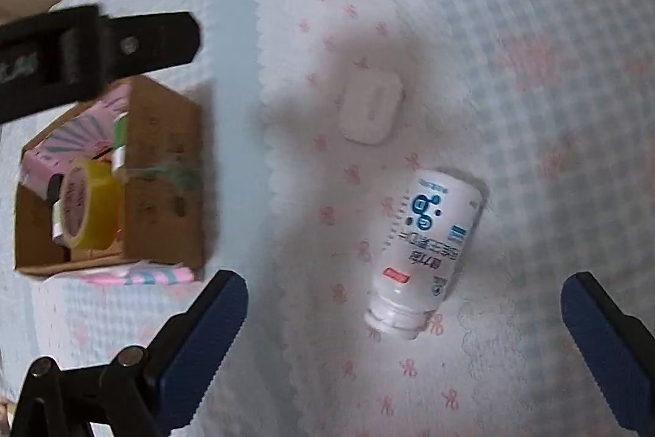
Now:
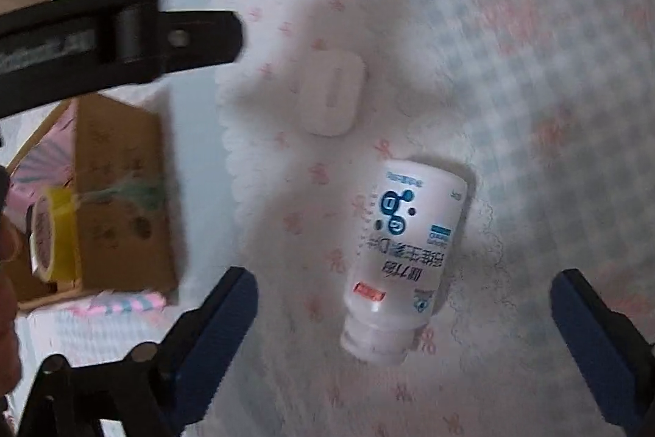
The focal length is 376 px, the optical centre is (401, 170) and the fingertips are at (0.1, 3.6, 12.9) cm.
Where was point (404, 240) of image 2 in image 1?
[430, 235]
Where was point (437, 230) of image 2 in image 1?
[456, 229]
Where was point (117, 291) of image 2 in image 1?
[153, 262]
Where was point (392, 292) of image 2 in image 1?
[416, 277]
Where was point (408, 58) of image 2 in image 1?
[440, 84]
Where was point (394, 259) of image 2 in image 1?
[420, 249]
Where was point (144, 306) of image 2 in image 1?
[169, 280]
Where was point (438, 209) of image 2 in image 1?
[458, 213]
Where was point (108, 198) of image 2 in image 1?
[152, 176]
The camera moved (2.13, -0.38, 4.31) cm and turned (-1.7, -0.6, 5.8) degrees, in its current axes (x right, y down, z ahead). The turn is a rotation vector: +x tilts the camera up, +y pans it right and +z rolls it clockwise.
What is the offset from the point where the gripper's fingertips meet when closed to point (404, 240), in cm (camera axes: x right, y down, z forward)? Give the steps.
In image 1: (430, 235)
Lens distortion: small
Corrected for the turn = (430, 235) rotated by (1.7, 0.6, -5.8) degrees = (440, 220)
Parallax in x = 440 - 404 = 36 px
Pixels from centre = 440 - 401 = 39 px
Depth = (focal length * move right - pixels from centre * move ahead) / parallax = (376 * 2.13 - 39 * 4.31) / 36 = (800.88 - 168.09) / 36 = 632.79 / 36 = 17.6 cm
Right of the camera = (x - centre x) * depth / focal length = (404 - 401) * 17.6 / 376 = 0.1 cm
Down from the camera = (y - centre y) * depth / focal length = (240 - 170) * 17.6 / 376 = 3.3 cm
From the fingertips = (right, down, depth) - fingertips = (0.1, 3.3, 17.6) - (0.1, 3.6, 12.9) = (0.0, -0.3, 4.7) cm
Is that point where the fingertips would close? no
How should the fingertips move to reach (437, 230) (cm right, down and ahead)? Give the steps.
In image 1: (456, 229)
Lens distortion: small
Corrected for the turn = (456, 229) rotated by (1.7, 0.6, -5.8) degrees = (465, 212)
Parallax in x = 465 - 437 = 28 px
Pixels from centre = 465 - 401 = 64 px
Depth = (focal length * move right - pixels from centre * move ahead) / parallax = (376 * 2.13 - 64 * 4.31) / 28 = (800.88 - 275.84) / 28 = 525.04 / 28 = 18.8 cm
Right of the camera = (x - centre x) * depth / focal length = (437 - 401) * 18.8 / 376 = 1.8 cm
Down from the camera = (y - centre y) * depth / focal length = (230 - 170) * 18.8 / 376 = 3.0 cm
From the fingertips = (right, down, depth) - fingertips = (1.8, 3.0, 18.8) - (0.1, 3.6, 12.9) = (1.7, -0.6, 5.9) cm
Is that point where the fingertips would close? no
